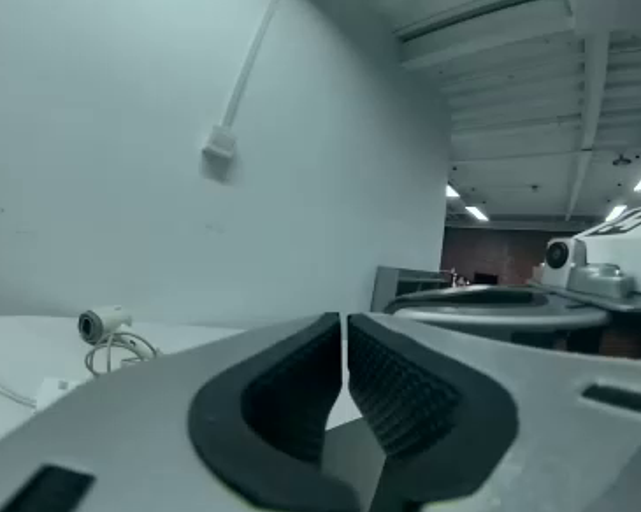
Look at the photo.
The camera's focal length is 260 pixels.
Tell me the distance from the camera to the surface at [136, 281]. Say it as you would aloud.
sixty-eight centimetres
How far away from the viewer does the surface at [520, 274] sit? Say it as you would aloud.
four hundred fifty-two centimetres
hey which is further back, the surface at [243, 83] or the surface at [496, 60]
the surface at [496, 60]
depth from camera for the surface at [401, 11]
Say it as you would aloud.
one hundred fifteen centimetres
